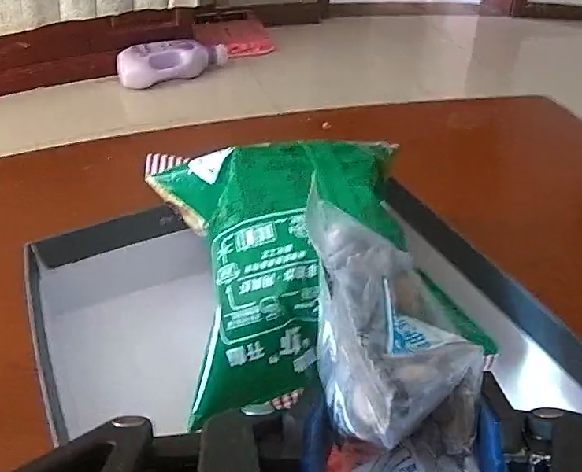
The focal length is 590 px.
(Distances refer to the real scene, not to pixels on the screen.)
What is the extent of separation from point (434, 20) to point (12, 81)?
1629 mm

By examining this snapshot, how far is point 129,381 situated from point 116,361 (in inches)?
0.49

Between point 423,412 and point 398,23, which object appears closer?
point 423,412

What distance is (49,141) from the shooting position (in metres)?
1.383

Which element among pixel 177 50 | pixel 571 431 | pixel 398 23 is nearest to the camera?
pixel 571 431

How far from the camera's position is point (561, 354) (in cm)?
18.6

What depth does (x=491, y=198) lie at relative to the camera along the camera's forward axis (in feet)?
1.084

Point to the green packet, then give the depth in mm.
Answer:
(259,274), 176 mm

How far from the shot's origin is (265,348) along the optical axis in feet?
0.570

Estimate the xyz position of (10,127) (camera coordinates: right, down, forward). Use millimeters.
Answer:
(-779, -287, 1459)

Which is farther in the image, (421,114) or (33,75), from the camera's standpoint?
(33,75)

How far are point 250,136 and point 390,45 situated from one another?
1.721m

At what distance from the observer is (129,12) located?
1613 mm

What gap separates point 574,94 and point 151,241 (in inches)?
69.61

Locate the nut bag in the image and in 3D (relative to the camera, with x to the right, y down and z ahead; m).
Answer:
[385, 368], at (0.017, 0.024, 0.105)

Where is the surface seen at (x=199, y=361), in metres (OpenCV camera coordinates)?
(-0.036, 0.048, 0.223)

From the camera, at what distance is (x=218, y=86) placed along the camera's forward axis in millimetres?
1619

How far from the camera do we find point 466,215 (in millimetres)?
318

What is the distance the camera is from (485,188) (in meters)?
0.342

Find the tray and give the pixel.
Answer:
[42, 321]
